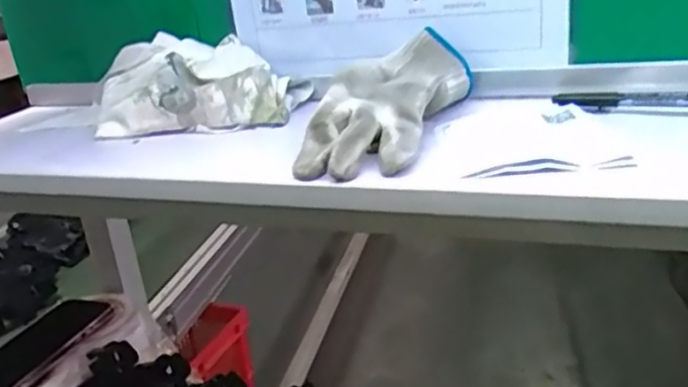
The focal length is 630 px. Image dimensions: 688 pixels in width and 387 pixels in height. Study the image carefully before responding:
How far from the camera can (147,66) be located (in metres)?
0.569

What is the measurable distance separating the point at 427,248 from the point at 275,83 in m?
2.015

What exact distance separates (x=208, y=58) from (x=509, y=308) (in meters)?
1.963

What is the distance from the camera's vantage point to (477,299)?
2368 mm

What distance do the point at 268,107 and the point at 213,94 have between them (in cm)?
4.6

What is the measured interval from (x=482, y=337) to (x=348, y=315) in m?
0.526

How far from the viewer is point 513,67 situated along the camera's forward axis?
0.528 metres

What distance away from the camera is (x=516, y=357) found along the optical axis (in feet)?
7.267

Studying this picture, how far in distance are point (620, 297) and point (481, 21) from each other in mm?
1929

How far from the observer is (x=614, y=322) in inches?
85.01

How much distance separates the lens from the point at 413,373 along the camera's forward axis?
91.28 inches

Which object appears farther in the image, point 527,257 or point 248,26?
point 527,257

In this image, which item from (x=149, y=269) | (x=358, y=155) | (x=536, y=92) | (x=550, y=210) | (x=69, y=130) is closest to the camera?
(x=550, y=210)

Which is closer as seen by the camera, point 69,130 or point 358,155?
point 358,155

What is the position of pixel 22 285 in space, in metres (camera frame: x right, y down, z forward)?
(-0.525, 0.151, 1.038)

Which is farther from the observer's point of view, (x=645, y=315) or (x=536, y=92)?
(x=645, y=315)

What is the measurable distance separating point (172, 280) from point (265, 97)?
0.704 m

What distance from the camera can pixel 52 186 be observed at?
475 millimetres

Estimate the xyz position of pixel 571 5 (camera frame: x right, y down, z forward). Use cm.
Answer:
(17.7, -14.6, 49.3)

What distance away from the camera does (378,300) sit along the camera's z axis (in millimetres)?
2487

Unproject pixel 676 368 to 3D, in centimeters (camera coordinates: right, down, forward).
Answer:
(109.5, 57.9, 209.3)

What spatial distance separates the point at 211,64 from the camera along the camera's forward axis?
574mm

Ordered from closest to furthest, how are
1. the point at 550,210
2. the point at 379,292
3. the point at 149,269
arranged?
the point at 550,210, the point at 149,269, the point at 379,292
